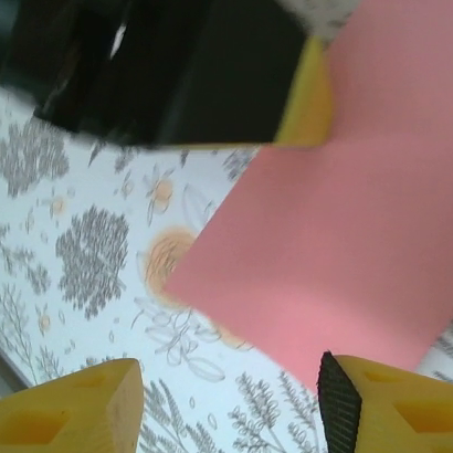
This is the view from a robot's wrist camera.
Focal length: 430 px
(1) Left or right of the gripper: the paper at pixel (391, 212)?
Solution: The answer is right.
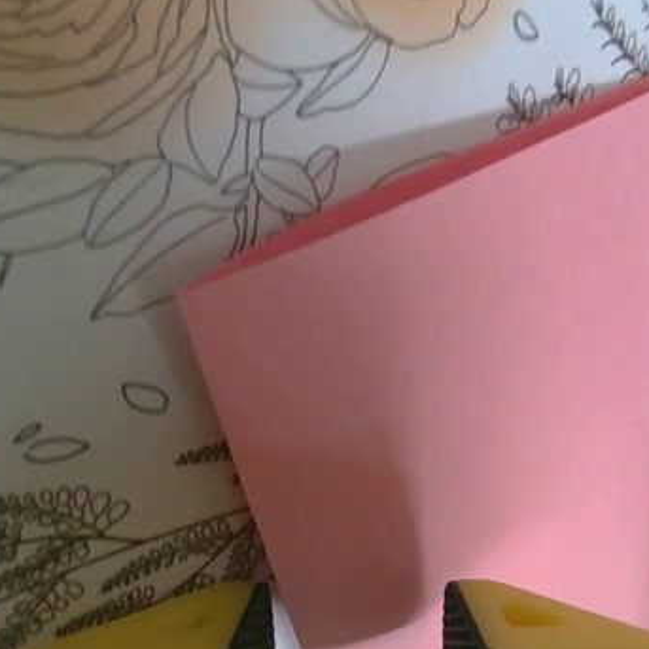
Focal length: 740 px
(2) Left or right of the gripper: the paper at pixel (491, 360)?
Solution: The answer is right.
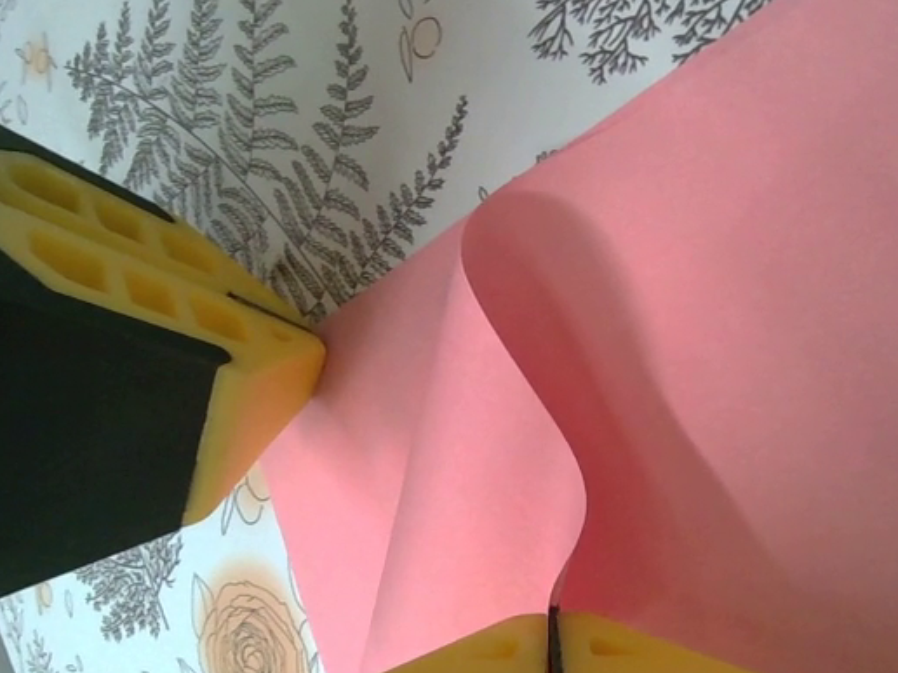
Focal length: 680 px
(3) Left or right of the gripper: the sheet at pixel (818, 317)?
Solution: The answer is right.
